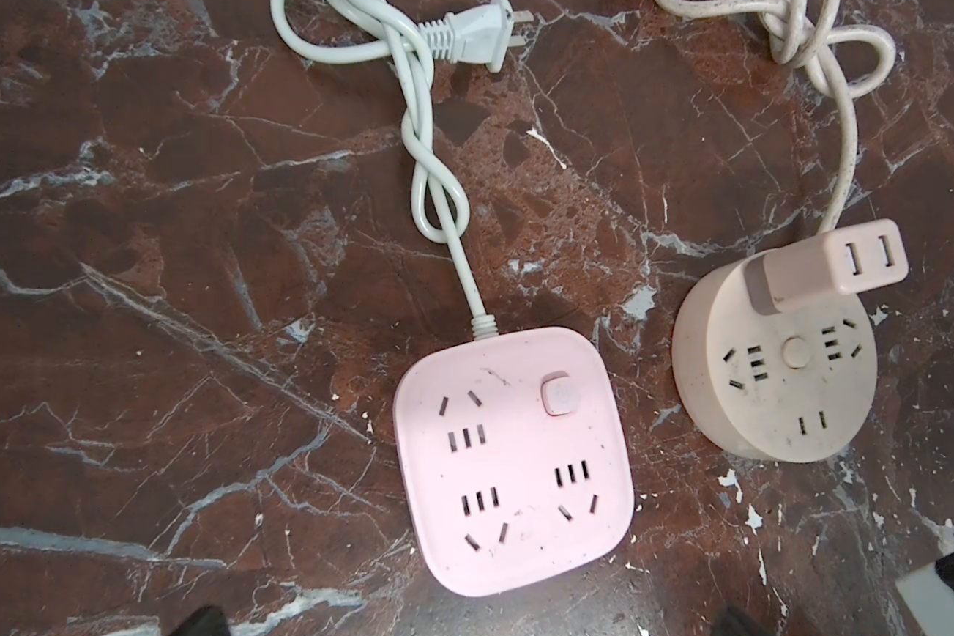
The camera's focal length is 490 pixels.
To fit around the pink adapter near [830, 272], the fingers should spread 2.5 cm.
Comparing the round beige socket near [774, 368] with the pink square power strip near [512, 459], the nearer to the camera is the pink square power strip.
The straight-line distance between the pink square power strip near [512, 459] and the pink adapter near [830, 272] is 15.0 cm.
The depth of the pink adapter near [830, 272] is 20.2 cm.
